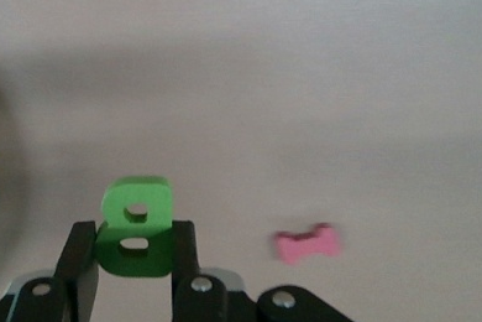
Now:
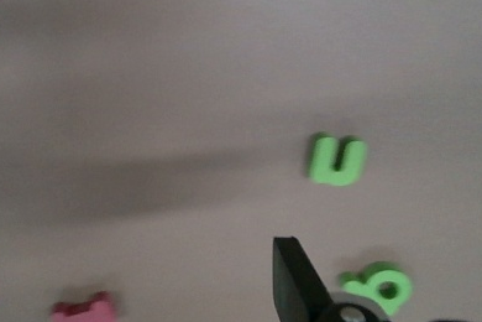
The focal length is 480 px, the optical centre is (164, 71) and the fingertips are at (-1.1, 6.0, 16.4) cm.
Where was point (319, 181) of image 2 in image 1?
out of view
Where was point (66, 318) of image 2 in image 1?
[292, 246]
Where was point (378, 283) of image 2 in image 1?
out of view
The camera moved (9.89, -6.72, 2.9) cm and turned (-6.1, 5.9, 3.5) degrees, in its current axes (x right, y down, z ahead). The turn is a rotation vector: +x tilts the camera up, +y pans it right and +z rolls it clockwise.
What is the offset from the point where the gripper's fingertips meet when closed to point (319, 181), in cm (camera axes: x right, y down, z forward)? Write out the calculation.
Match in image 1: out of view, so can't triangulate
Depth ≈ 23.3 cm
Right of the camera = (x − centre x) × depth / focal length = (319 − 164) × 23.3 / 480 = 7.5 cm
Down from the camera = (y − centre y) × depth / focal length = (181 − 71) × 23.3 / 480 = 5.3 cm
Offset = (right, down, depth) − fingertips = (7.5, 5.3, 23.3) − (-1.1, 6.0, 16.4) = (8.6, -0.7, 6.9) cm
Between the fingers? no
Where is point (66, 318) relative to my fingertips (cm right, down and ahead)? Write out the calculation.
Match in image 1: (292, 246)
Lens distortion: small
Corrected for the turn = (292, 246) rotated by (6.1, -5.9, -3.5) degrees = (245, 181)
Shift in x = 245 − 66 = 179 px
Pixels from centre = 245 − 164 = 81 px
Depth = (focal length × move right − pixels from centre × move ahead) / shift = (480 × 9.89 − 81 × 2.9) / 179 = (4747.2 − 234.9) / 179 = 4512.3 / 179 = 25.2 cm
Right of the camera ≈ -5.2 cm
Down from the camera ≈ 13.1 cm
Offset = (right, down, depth) − fingertips = (-5.2, 13.1, 25.2) − (-1.1, 6.0, 16.4) = (-4.1, 7.1, 8.8) cm
Between the fingers? no
